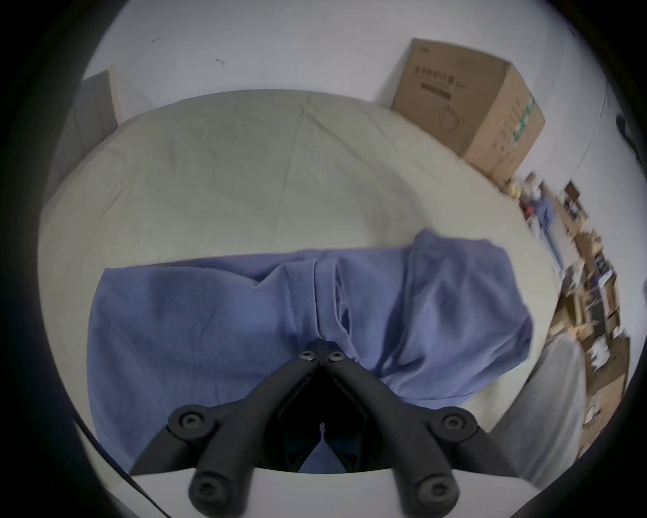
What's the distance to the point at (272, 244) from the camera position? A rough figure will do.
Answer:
Depth: 0.16 m.
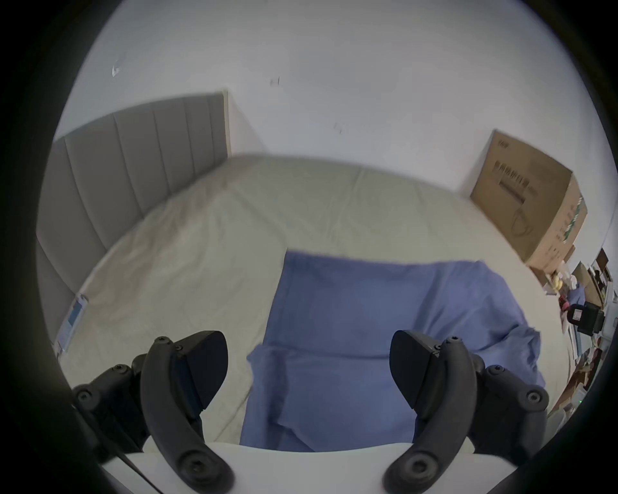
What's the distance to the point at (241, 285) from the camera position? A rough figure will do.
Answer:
Depth: 0.28 m.
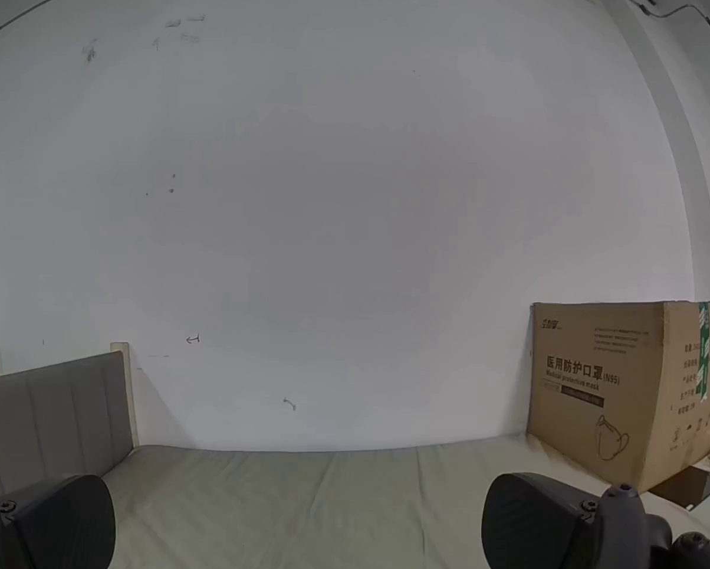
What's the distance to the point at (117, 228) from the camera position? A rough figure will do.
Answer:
Depth: 1.01 m.
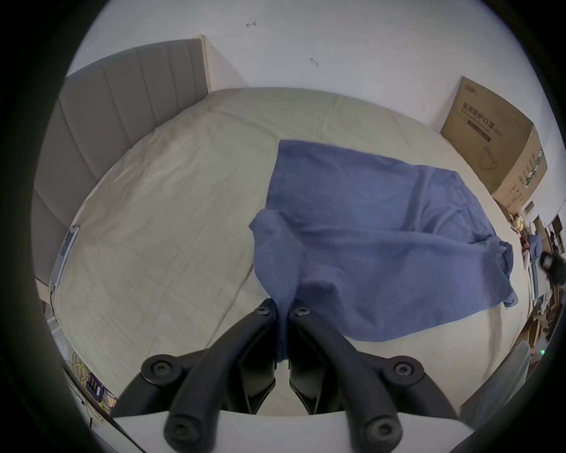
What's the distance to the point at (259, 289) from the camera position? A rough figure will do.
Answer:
Depth: 0.16 m.
